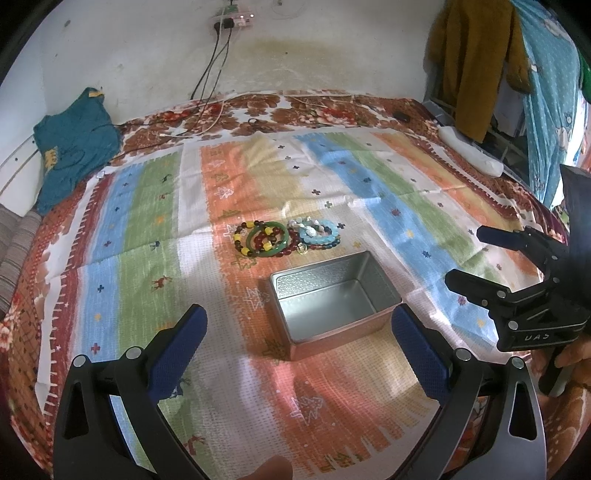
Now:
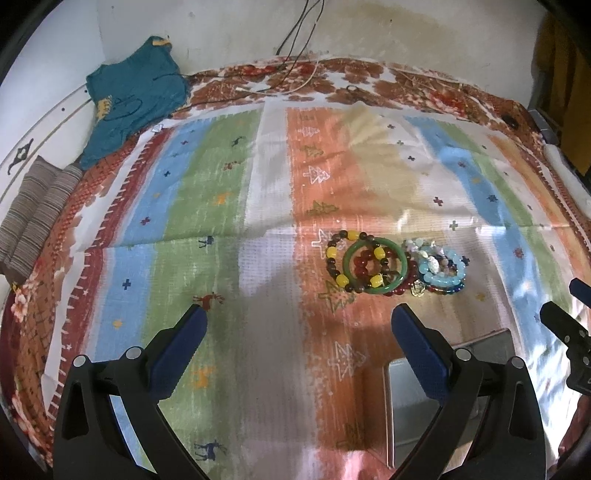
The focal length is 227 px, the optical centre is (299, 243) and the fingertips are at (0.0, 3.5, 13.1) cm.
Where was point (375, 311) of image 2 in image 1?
[272, 267]
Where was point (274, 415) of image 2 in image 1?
[214, 338]
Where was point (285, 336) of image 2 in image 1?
[213, 289]
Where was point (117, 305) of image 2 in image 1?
[95, 306]
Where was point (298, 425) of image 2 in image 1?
[231, 342]
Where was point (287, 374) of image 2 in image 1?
[217, 311]
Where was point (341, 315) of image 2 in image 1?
[247, 272]
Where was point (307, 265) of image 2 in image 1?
[222, 248]
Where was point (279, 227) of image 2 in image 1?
[200, 228]
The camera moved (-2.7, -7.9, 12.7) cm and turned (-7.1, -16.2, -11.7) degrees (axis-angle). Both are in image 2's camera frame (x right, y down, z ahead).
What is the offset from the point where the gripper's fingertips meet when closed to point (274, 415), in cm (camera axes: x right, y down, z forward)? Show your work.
Same point in image 1: (214, 338)
Lens distortion: too large to triangulate
Depth by eye ≈ 15.6 cm
Right of the camera ≈ -2.2 cm
Down from the camera ≈ 15.0 cm
From the fingertips = (right, down, depth) - fingertips = (-2.2, 15.0, 15.6) - (0.0, 3.5, 13.1) = (-2.2, 11.5, 2.5) cm
Would closing now pinch that exact spot? no
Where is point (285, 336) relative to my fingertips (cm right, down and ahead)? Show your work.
Same point in image 1: (213, 289)
Lens distortion: small
Corrected for the turn = (213, 289) rotated by (7.1, 16.2, 11.7) degrees = (277, 248)
Parallax in y = 248 - 336 = -88 px
Pixels from centre = 248 - 243 = 5 px
Depth = (focal length × move down - pixels from centre × move ahead) / parallax = (227 × (-7.9) - 5 × 12.7) / (-88) = (-1793.3 - 63.5) / (-88) = -1856.8 / (-88) = 21.1 cm
Right of the camera ≈ -1.4 cm
Down from the camera ≈ 9.1 cm
From the fingertips = (right, down, depth) - fingertips = (-1.4, 9.1, 21.1) - (0.0, 3.5, 13.1) = (-1.4, 5.6, 8.0) cm
Would closing now pinch that exact spot? no
